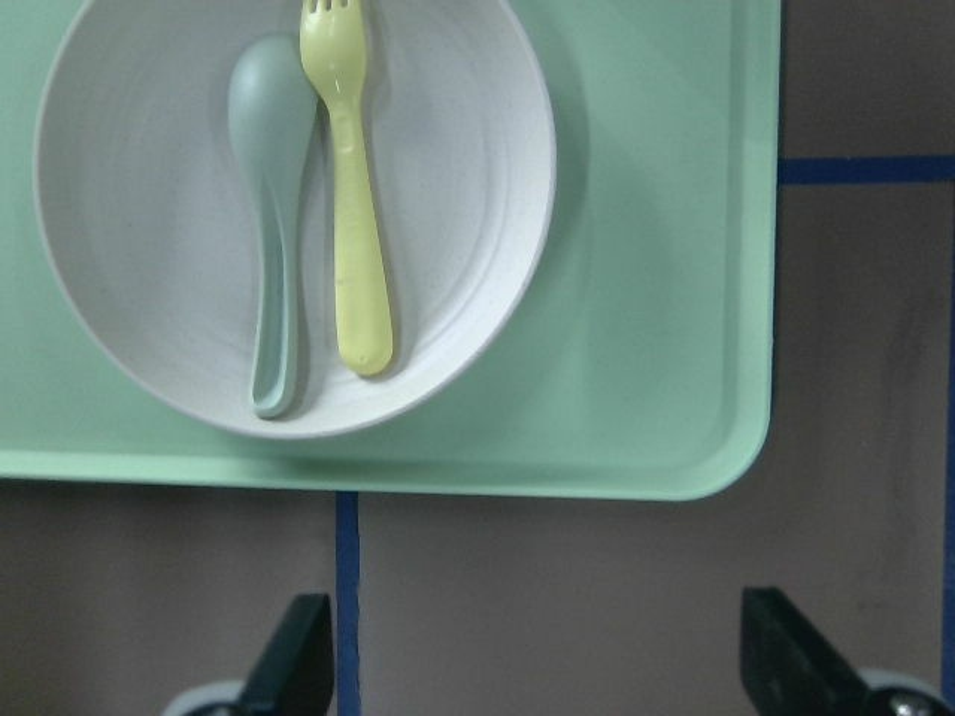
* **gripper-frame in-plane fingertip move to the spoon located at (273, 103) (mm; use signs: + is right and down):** -92, -144
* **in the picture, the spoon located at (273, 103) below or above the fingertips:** above
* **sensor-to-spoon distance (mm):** 263
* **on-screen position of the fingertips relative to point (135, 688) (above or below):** above
